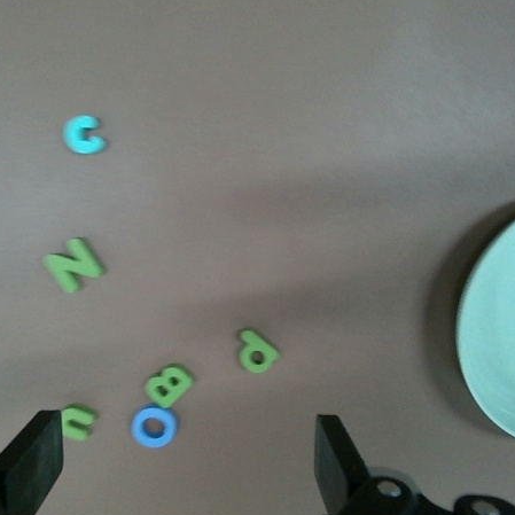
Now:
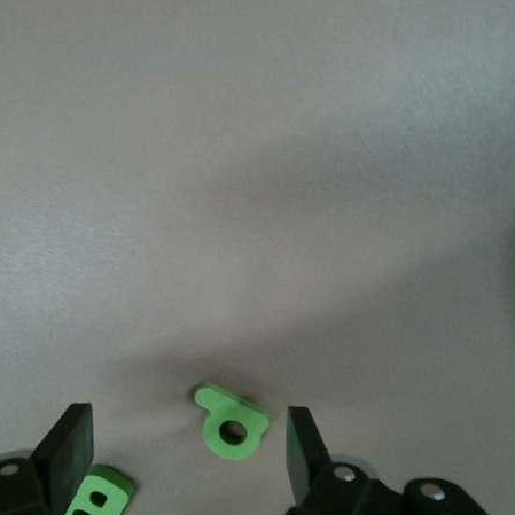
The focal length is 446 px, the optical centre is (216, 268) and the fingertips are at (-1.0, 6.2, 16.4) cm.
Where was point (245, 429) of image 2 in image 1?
[265, 356]
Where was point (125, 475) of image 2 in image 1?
[189, 371]
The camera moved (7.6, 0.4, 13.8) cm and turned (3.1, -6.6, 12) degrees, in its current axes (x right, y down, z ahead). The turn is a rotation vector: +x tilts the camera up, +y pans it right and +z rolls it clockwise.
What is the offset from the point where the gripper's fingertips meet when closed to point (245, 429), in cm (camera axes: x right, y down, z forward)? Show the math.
In image 1: (265, 356)
Lens distortion: small
Without the rotation = (265, 356) rotated by (-3.1, 6.6, -12) degrees = (339, 365)
Disparity in x = 339 - 245 = 94 px
Pixels from centre = 339 - 216 = 123 px
Depth = (focal length * move right - pixels from centre * move ahead) / disparity = (446 * 7.6 - 123 * 13.8) / 94 = (3389.6 - 1697.4) / 94 = 1692.2 / 94 = 18.0 cm
Right of the camera = (x - centre x) * depth / focal length = (245 - 216) * 18.0 / 446 = 1.2 cm
Down from the camera = (y - centre y) * depth / focal length = (429 - 268) * 18.0 / 446 = 6.5 cm
Offset = (right, down, depth) - fingertips = (1.2, 6.5, 18.0) - (-1.0, 6.2, 16.4) = (2.2, 0.3, 1.6) cm
If I closed now, would that point be between the fingertips? no
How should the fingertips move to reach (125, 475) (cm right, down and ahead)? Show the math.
In image 1: (189, 371)
Lens distortion: small
Without the rotation = (189, 371) rotated by (-3.1, 6.6, -12) degrees = (265, 395)
Disparity in x = 265 - 125 = 140 px
Pixels from centre = 265 - 216 = 49 px
Depth = (focal length * move right - pixels from centre * move ahead) / disparity = (446 * 7.6 - 49 * 13.8) / 140 = (3389.6 - 676.2) / 140 = 2713.4 / 140 = 19.4 cm
Right of the camera = (x - centre x) * depth / focal length = (125 - 216) * 19.4 / 446 = -4.0 cm
Down from the camera = (y - centre y) * depth / focal length = (475 - 268) * 19.4 / 446 = 9.0 cm
Offset = (right, down, depth) - fingertips = (-4.0, 9.0, 19.4) - (-1.0, 6.2, 16.4) = (-3.0, 2.8, 3.0) cm
If I closed now, would that point be between the fingertips? no
